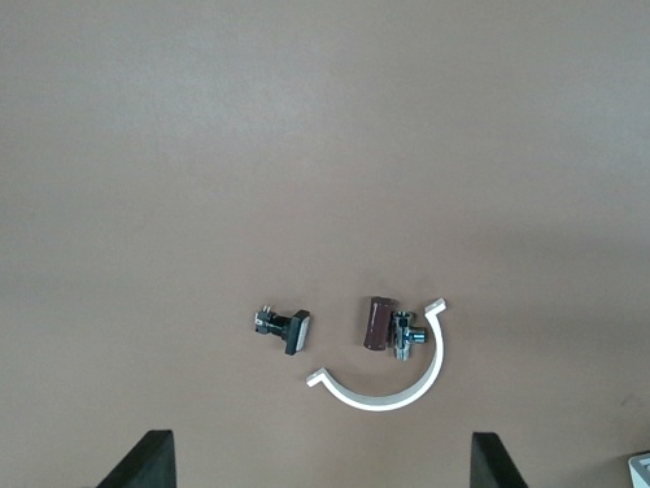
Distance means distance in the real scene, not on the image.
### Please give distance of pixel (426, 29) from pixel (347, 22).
8.8 centimeters

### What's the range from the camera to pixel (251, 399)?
65.9 centimeters

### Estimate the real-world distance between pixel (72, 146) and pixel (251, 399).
38.4 centimeters

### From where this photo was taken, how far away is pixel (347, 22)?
56.7 centimeters

